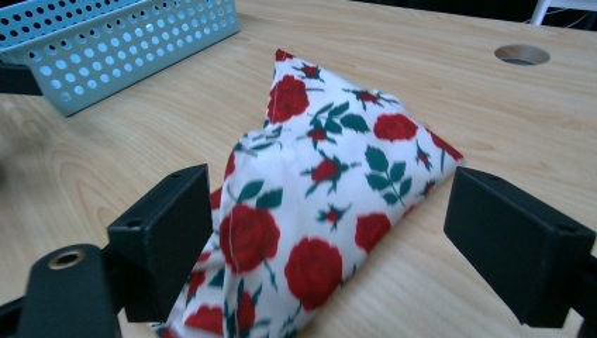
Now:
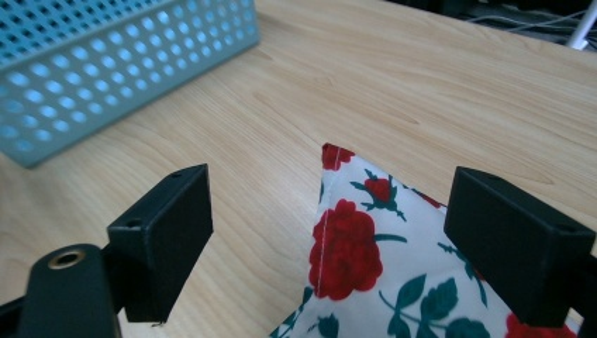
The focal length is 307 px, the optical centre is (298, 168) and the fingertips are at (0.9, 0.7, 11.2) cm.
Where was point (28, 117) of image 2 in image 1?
[67, 75]
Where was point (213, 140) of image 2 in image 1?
[206, 88]
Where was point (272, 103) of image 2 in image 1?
[249, 65]
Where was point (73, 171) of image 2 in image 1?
[101, 114]
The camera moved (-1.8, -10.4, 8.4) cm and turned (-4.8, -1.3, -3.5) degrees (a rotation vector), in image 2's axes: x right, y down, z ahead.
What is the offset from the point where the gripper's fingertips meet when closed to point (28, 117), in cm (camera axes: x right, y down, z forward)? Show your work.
Same point in image 1: (67, 75)
Lens distortion: small
Corrected for the turn = (67, 75) rotated by (4.8, 1.3, 3.5) degrees = (78, 34)
Parallax in y = 34 - 117 = -83 px
Pixels from centre = 34 - 168 = -134 px
Depth = (focal length * move down - pixels from centre * move ahead) / parallax = (307 * (-10.4) - (-134) * 8.4) / (-83) = (-3192.8 - (-1125.6)) / (-83) = -2067.2 / (-83) = 24.9 cm
Right of the camera ~ -22.1 cm
Down from the camera ~ -4.2 cm
Offset = (right, down, depth) - fingertips = (-22.1, -4.2, 24.9) - (0.9, 0.7, 11.2) = (-23.0, -4.9, 13.7) cm
Would the fingertips close on that exact spot? no
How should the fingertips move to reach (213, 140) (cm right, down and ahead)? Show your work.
Same point in image 1: (206, 88)
Lens distortion: small
Corrected for the turn = (206, 88) rotated by (4.8, 1.3, 3.5) degrees = (217, 55)
Parallax in y = 55 - 140 = -85 px
Pixels from centre = 55 - 168 = -113 px
Depth = (focal length * move down - pixels from centre * move ahead) / parallax = (307 * (-10.4) - (-113) * 8.4) / (-85) = (-3192.8 - (-949.2)) / (-85) = -2243.6 / (-85) = 26.4 cm
Right of the camera = (x - centre x) * depth / focal length = (213 - 298) * 26.4 / 307 = -7.3 cm
Down from the camera = (y - centre y) * depth / focal length = (140 - 168) * 26.4 / 307 = -2.4 cm
Offset = (right, down, depth) - fingertips = (-7.3, -2.4, 26.4) - (0.9, 0.7, 11.2) = (-8.2, -3.1, 15.2) cm
Would the fingertips close on that exact spot? no
